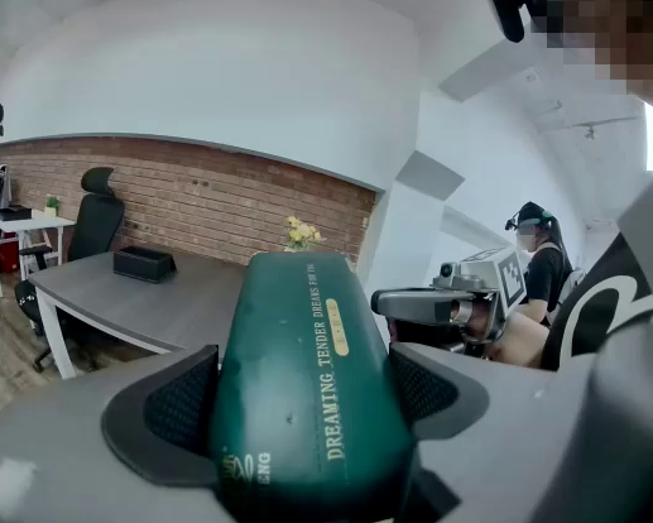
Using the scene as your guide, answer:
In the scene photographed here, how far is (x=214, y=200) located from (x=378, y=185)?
981mm

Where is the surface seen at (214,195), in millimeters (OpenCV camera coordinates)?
(-669, -406, 989)

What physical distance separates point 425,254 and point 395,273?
231mm

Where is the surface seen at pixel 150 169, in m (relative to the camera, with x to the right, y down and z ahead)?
(-1.101, -0.597, 0.841)

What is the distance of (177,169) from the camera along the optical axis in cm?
89.3

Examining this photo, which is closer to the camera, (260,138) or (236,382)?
(236,382)

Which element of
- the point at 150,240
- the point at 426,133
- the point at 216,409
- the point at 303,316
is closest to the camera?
the point at 216,409

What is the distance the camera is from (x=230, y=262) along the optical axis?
1.084 meters

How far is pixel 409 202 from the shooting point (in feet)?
3.511

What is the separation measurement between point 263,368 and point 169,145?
4.738 feet

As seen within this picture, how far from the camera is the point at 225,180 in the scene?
3.238ft

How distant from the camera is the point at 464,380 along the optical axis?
0.049 m

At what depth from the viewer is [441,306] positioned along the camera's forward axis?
0.182 meters

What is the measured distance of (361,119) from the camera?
0.956 m

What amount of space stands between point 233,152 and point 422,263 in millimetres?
1351

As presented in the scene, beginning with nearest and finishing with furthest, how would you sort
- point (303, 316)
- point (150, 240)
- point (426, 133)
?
point (303, 316) → point (426, 133) → point (150, 240)

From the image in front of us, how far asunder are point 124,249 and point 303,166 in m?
0.974

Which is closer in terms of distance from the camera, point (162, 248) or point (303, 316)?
point (303, 316)

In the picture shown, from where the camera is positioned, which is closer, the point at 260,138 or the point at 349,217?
the point at 260,138

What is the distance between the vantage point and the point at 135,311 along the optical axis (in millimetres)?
370

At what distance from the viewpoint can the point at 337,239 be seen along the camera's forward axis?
48.29 inches

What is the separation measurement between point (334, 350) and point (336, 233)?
1158 mm

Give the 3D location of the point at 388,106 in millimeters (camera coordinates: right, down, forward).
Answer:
(405, -943, 968)
